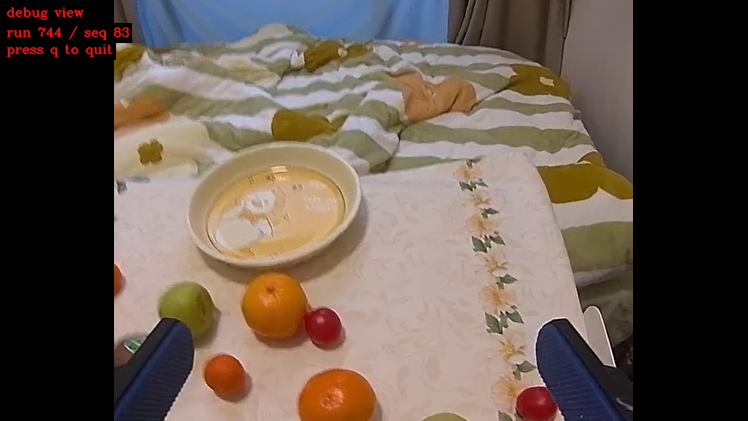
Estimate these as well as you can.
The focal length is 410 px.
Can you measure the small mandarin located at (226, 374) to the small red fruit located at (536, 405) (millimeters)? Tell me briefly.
The distance is about 247 mm.
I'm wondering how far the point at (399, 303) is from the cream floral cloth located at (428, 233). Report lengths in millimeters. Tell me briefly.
My estimate is 99 mm.
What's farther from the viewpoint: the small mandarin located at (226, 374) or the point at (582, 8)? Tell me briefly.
My answer is the point at (582, 8).
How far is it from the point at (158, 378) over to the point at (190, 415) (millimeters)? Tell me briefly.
Roughly 259 mm in a straight line.
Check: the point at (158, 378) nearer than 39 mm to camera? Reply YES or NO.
NO
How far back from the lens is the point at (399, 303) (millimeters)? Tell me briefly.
It's 377 mm away.
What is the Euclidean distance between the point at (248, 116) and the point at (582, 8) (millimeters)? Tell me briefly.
~1126 mm
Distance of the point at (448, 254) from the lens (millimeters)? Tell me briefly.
422 mm.
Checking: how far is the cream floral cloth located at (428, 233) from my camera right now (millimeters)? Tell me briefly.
I'd say 443 mm.
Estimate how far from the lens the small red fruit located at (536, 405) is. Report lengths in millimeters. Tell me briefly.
274 mm.
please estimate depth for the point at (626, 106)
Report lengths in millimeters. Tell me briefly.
It's 945 mm away.
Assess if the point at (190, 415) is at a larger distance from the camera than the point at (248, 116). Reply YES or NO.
NO
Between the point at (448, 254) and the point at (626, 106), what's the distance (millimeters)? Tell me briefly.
Close to 882 mm.
